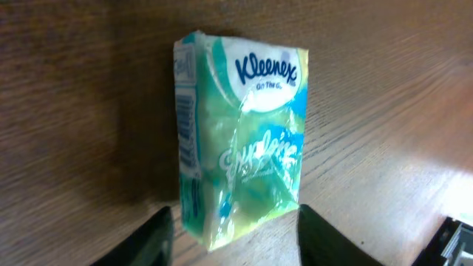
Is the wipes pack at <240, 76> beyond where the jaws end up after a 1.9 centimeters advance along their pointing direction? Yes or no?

No

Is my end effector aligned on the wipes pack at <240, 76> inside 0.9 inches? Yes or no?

No

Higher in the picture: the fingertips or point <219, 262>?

The fingertips

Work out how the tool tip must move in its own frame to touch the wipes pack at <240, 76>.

0.2 centimeters to the right, 5.4 centimeters up, 0.8 centimeters forward

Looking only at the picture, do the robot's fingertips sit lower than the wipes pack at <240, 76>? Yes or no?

Yes

